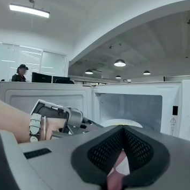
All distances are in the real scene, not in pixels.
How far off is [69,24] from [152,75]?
578.1 centimetres

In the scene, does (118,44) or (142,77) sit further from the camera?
(142,77)

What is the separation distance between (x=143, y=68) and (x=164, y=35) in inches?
132.87

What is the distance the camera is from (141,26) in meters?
1.979

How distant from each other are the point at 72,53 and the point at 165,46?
4.455 meters

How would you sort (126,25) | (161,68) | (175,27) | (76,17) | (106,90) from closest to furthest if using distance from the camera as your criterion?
(106,90) < (126,25) < (175,27) < (76,17) < (161,68)

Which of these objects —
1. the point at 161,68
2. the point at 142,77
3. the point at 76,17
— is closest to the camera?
the point at 76,17

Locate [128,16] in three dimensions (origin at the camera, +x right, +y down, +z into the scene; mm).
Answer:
(448, -1310, 932)

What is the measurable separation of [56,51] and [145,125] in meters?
3.652

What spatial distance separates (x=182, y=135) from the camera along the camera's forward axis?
0.093m

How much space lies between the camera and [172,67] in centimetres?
343.8

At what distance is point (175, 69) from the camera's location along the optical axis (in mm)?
3289

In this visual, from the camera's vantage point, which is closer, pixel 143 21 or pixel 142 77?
pixel 143 21

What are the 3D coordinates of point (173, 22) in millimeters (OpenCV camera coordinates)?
(2358, -2437, 1198)

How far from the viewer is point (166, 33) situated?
5.863 feet

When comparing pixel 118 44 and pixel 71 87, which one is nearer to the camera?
pixel 71 87

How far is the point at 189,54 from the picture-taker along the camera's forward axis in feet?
7.235

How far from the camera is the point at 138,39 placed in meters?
2.730

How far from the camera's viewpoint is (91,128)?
19.5 cm

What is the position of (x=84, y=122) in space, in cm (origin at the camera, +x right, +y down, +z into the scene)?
(-2.8, 6.7, 20.7)

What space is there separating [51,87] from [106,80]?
693.0 cm

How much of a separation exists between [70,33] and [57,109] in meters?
4.050

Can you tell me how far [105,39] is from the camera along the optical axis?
5.221 ft
